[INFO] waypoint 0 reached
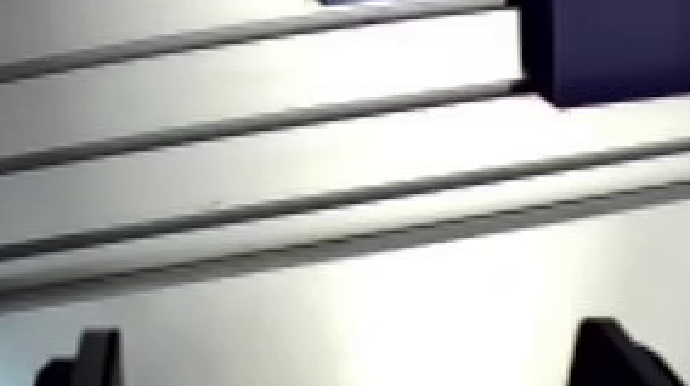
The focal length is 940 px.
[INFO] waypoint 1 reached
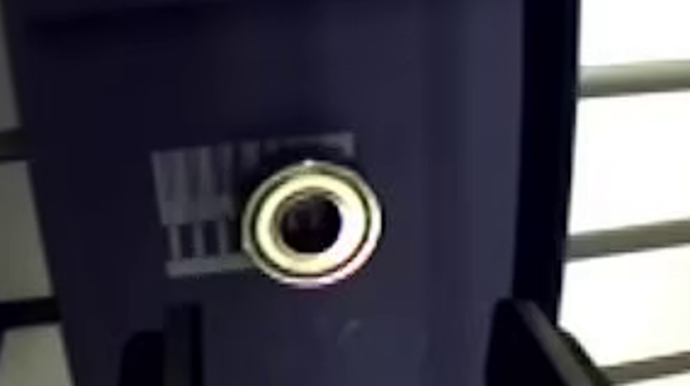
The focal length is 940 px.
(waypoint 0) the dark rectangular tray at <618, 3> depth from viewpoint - 0.509 metres
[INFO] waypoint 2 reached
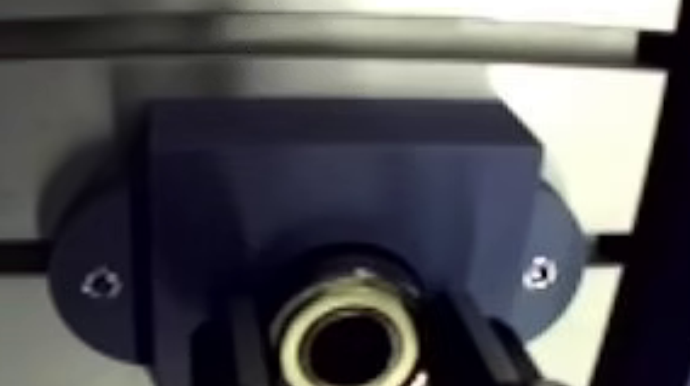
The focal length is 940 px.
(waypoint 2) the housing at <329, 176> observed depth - 0.169 metres
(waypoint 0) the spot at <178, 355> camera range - 0.522 metres
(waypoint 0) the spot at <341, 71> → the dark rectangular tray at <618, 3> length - 0.165 metres
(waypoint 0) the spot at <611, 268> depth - 0.566 metres
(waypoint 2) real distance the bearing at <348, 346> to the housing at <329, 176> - 0.034 metres
